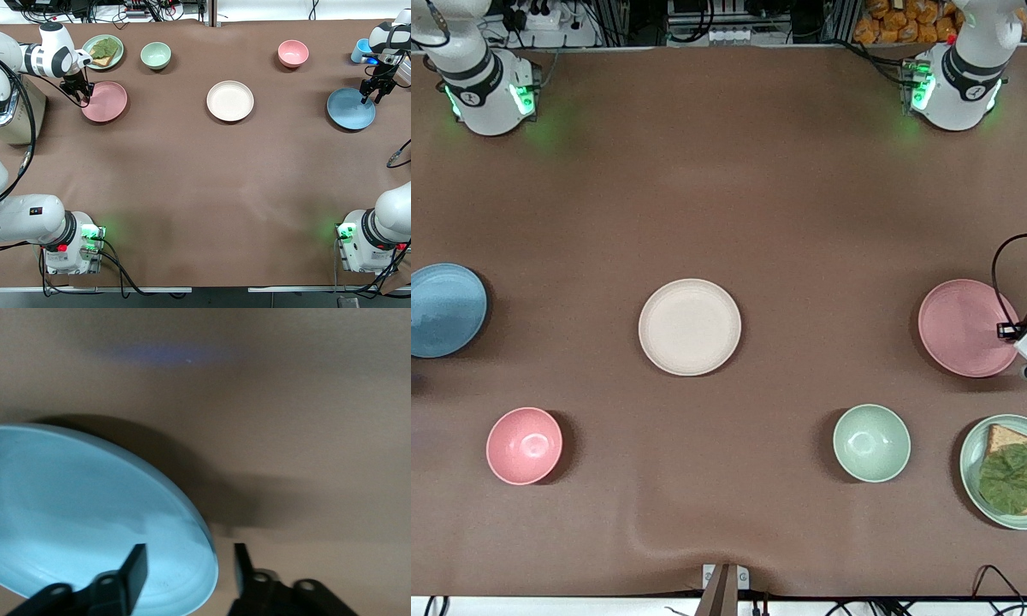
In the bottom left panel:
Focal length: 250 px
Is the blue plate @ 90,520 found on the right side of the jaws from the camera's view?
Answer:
no
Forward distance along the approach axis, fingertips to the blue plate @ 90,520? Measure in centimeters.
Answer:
Looks like 3.0 centimeters.
